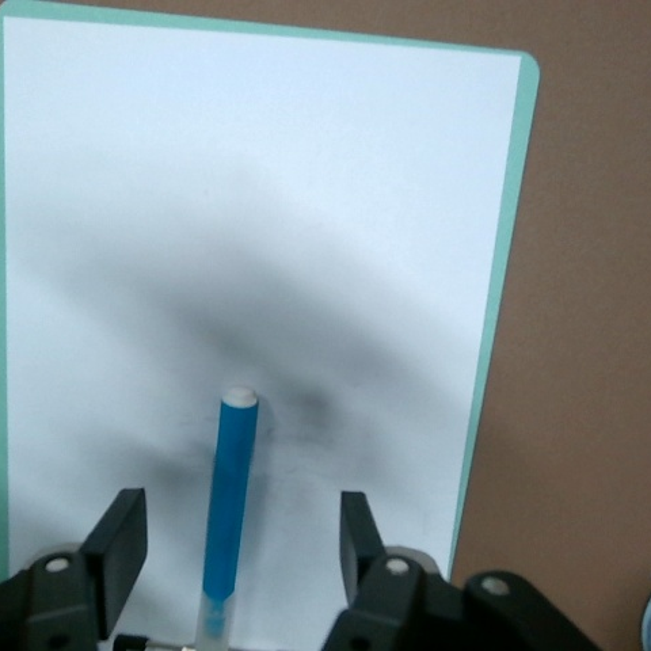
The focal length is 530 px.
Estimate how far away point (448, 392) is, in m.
0.23
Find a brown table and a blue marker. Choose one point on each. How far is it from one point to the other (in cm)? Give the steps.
Brown table: at (617, 271), depth ≈ 22.5 cm
Blue marker: at (227, 510), depth ≈ 23.1 cm
Gap across the image ≈ 19.9 cm
Depth gap = 23.1 - 22.5 = 0.6 cm
Straight-line distance = √(gap across the image² + depth gap²) = √(19.9² + 0.6²) = 19.9 cm
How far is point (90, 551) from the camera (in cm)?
12.1
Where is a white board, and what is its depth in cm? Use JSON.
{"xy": [251, 205], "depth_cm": 22.3}
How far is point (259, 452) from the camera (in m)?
0.24
